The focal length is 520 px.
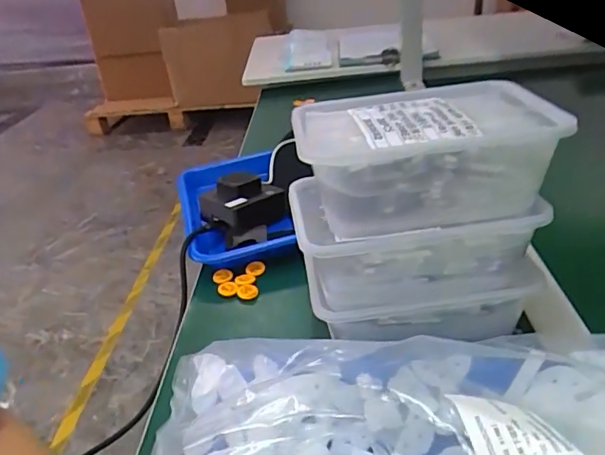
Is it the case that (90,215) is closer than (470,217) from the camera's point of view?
No

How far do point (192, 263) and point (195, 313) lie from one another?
0.058 metres

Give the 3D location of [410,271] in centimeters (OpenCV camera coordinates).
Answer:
(7.4, 3.0, 35.5)

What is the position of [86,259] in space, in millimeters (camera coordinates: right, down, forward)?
(-781, 114, 1869)

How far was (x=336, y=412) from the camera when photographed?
33.7cm

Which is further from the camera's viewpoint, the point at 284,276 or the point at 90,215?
the point at 90,215

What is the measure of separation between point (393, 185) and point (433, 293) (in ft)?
0.301

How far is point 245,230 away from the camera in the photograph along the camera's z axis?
0.569 meters

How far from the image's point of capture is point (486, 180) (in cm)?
32.6

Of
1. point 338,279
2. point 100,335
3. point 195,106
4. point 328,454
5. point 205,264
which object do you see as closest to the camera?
point 328,454

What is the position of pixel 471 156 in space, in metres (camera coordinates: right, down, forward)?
(0.103, -0.043, 0.314)

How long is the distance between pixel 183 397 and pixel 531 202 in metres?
0.266

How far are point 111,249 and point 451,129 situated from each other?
175.6 centimetres

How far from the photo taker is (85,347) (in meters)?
1.482

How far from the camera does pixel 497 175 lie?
0.326m

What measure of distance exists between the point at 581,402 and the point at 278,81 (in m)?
0.918

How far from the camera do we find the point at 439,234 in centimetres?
34.1

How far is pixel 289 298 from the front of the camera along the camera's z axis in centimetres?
48.5

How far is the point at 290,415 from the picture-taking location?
331mm

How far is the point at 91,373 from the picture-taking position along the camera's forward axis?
54.31 inches

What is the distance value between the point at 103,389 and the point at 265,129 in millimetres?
774

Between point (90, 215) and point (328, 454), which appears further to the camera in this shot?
point (90, 215)

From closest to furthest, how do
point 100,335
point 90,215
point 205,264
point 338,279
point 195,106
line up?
1. point 338,279
2. point 205,264
3. point 100,335
4. point 90,215
5. point 195,106
